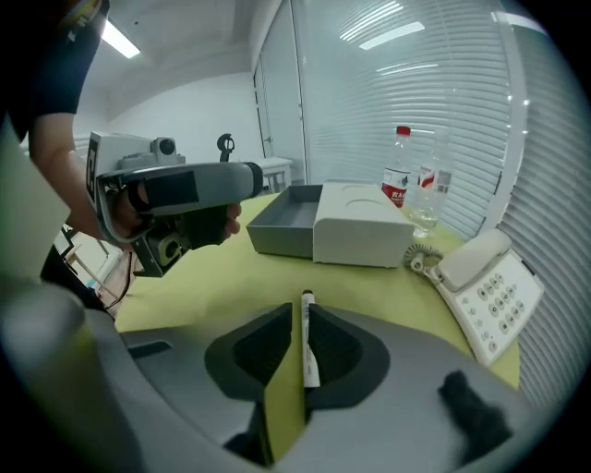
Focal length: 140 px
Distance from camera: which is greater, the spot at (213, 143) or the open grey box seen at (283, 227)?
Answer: The spot at (213, 143)
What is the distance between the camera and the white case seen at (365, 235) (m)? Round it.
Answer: 0.18 m
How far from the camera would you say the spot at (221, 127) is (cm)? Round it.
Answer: 213 cm
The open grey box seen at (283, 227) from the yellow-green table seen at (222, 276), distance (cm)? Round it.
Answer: 14 cm
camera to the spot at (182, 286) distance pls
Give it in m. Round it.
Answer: 0.20 m
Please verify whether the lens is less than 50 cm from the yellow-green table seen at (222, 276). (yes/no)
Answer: Yes
